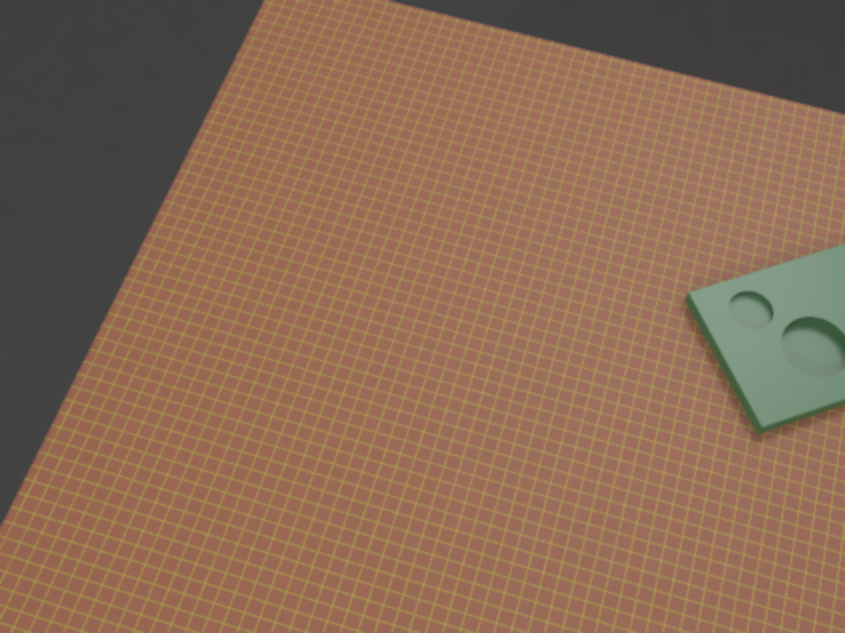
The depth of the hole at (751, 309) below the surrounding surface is 0.2 inches.
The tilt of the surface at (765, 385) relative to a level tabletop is 0°.
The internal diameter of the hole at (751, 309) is 1.2 inches.
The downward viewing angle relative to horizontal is 60°.
